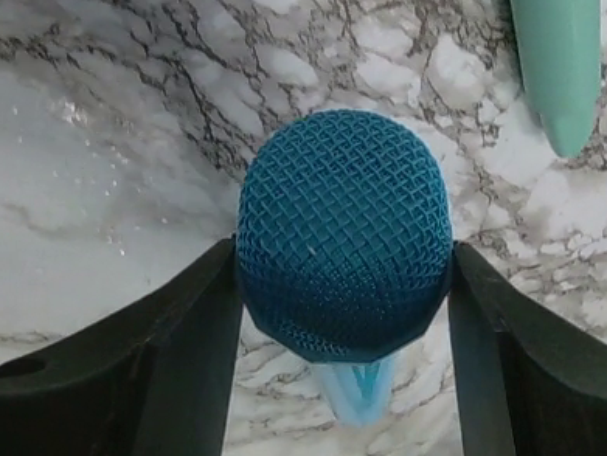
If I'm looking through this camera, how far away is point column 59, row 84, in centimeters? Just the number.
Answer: 17.7
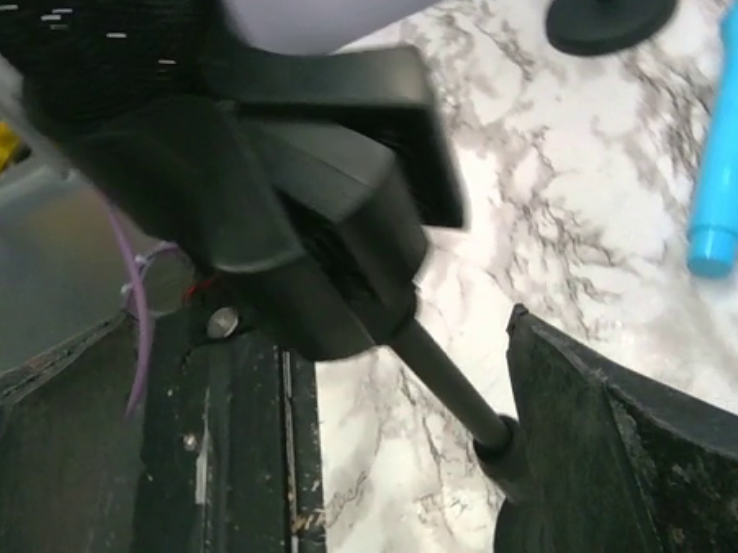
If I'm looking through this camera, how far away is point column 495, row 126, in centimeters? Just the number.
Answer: 54.5
